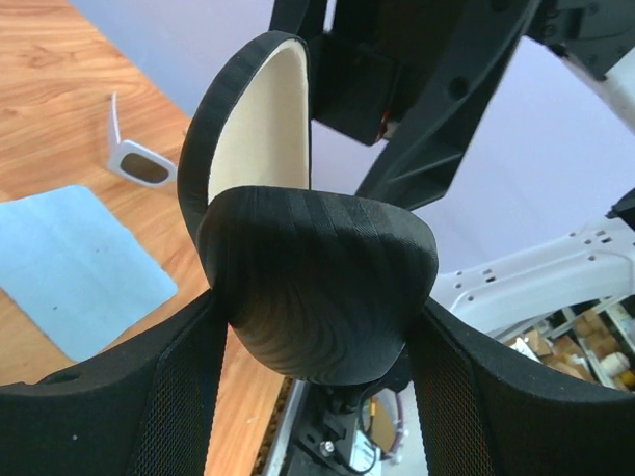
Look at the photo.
Measured from the camera, pixel (45,151) sits behind pixel (217,238) by 32.8 cm.
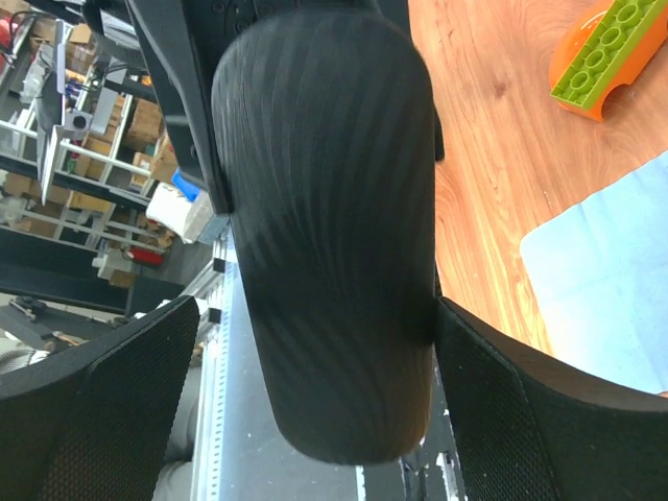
Measured from the camera, pixel (40,260) sits behind pixel (394,116) by 398.0 cm.
